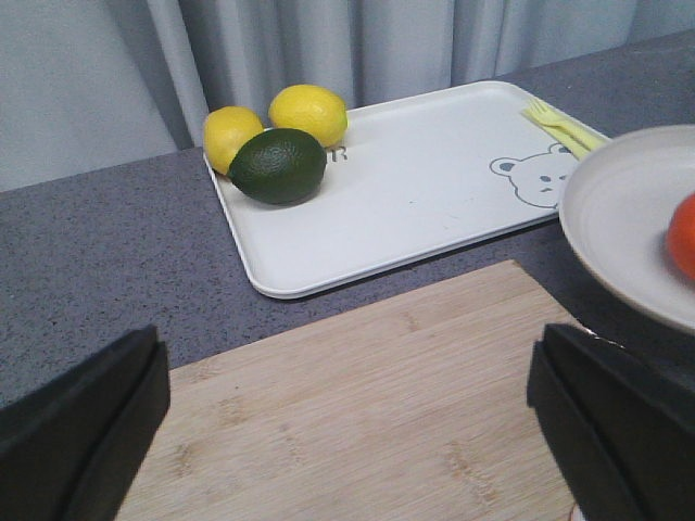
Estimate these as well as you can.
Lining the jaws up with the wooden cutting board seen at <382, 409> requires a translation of 2.2 cm right and 12.2 cm down.
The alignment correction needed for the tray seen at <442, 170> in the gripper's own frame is 9.7 cm right and 4.8 cm down.
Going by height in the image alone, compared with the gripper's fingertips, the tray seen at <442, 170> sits higher.
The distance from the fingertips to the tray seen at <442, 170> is 42.2 cm.
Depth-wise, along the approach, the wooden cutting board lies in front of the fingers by 14.8 cm.
